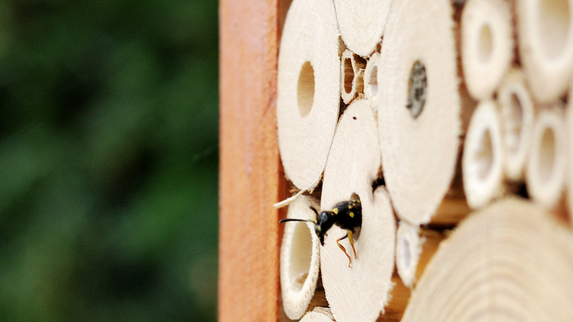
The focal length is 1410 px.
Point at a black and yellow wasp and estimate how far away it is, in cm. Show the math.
Position in the image: (339, 219)
Endpoints: (281, 221), (361, 222)
Apparent span = √((361 - 281)² + (222 - 221)²) = 80 px
Actual span ≈ 1.1 cm
Distance = focal length × actual span / apparent span = 1410 × 1.1 / 80 = 19.4 cm
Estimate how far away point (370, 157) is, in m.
0.187
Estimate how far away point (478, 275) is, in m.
0.151
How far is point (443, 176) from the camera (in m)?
0.163
